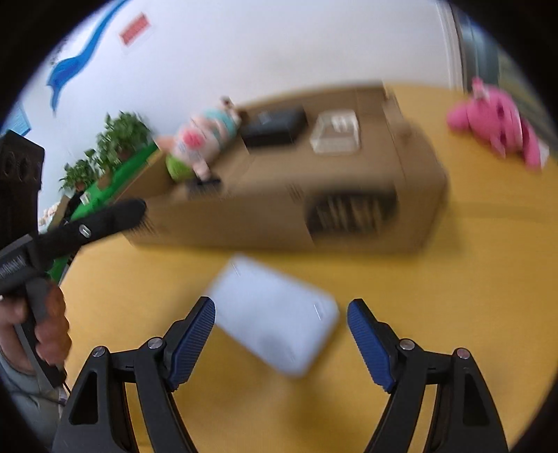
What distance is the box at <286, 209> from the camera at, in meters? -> 0.155 m
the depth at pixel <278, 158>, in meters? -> 0.332 m
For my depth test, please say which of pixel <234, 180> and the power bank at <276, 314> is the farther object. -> pixel <234, 180>
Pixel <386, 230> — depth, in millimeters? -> 144 mm
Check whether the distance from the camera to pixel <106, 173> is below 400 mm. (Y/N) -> N
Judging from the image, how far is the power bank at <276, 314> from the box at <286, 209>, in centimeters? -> 7.6 cm
